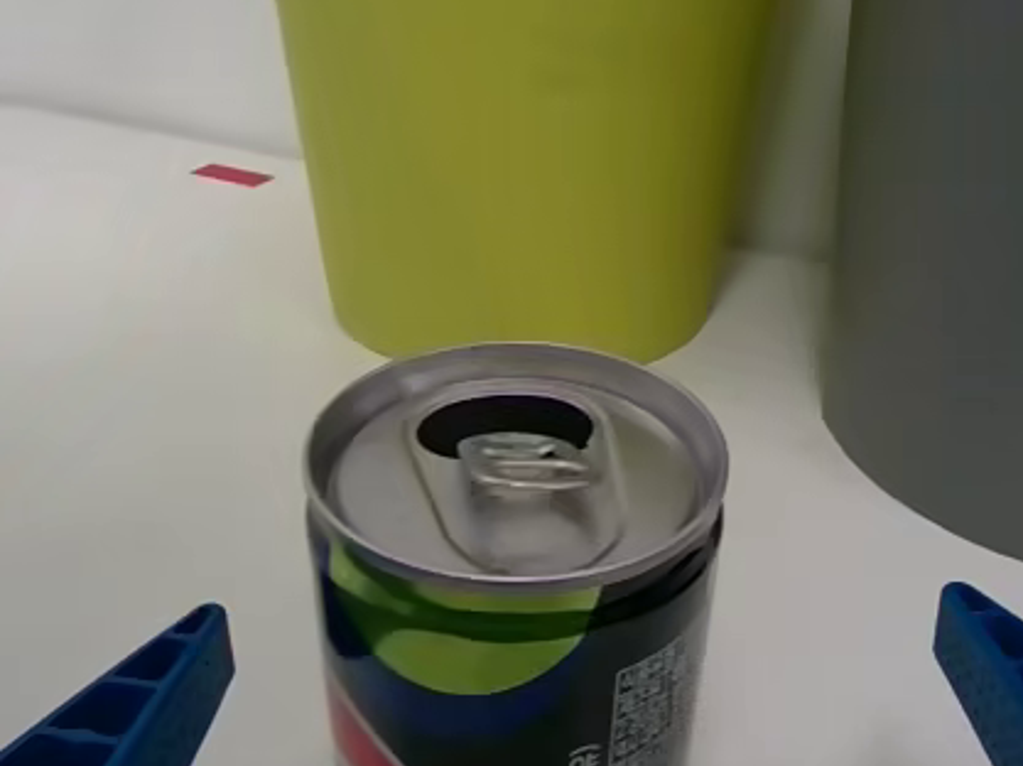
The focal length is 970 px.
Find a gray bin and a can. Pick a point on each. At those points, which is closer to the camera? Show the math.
Gray bin: pixel (1004, 310), depth ~ 24.0 cm
Can: pixel (513, 605), depth ~ 10.0 cm
Comparison: 10.0 < 24.0
Closer to the camera: can
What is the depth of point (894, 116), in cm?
25.2
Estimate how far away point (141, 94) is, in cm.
59.2
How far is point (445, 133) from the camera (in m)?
0.30
